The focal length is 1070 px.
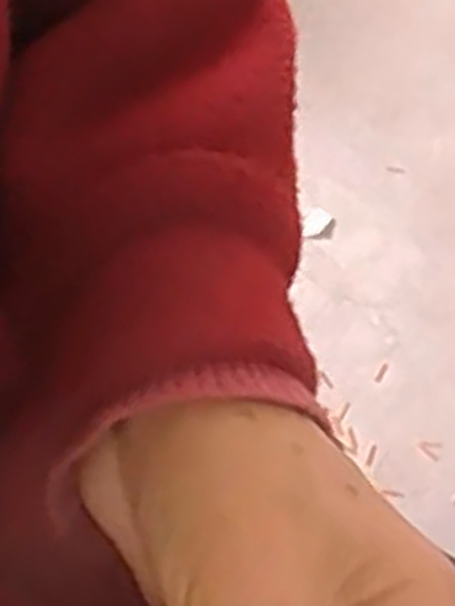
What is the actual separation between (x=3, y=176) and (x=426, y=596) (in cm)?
14.1

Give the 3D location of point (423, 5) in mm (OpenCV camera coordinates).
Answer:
(247, -374, 1302)

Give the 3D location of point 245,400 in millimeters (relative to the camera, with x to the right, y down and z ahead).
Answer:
(4, 21, 237)

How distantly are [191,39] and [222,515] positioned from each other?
0.424 feet

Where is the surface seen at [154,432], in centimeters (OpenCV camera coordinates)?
(-1.6, 2.8, 24.1)

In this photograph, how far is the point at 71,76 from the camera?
279mm

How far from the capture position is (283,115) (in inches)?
10.98

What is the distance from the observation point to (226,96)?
27.5 cm

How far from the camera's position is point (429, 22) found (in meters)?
1.286

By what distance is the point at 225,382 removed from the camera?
236 mm

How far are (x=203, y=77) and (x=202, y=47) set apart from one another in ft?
0.043

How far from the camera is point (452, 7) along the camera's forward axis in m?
1.299

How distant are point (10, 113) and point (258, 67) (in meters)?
0.067

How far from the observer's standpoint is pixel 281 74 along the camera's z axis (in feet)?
0.941

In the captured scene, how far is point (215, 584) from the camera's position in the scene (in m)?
0.223

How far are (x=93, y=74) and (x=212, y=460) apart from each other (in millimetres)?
109

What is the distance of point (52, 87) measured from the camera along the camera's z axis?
27.8 cm
